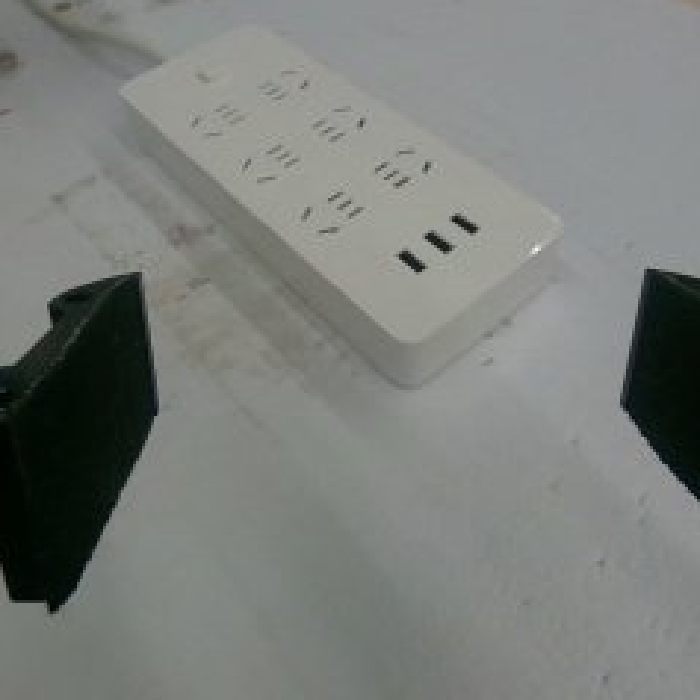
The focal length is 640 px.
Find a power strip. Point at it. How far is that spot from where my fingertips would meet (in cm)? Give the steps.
Where the fingertips would meet: at (389, 382), depth: about 11.2 cm
Power strip: at (335, 175), depth: about 26.9 cm
Ahead = object depth - fingertip depth = 26.9 - 11.2 = 15.7 cm
Right of the fingertips: about -1.0 cm
Down from the fingertips: about -7.7 cm
Distance = sqrt(ahead^2 + right^2 + down^2) = sqrt(15.7^2 + (-1.0)^2 + (-7.7)^2) = 17.5 cm
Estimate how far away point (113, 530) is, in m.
0.218
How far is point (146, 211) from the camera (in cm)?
30.8
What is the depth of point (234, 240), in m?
0.292
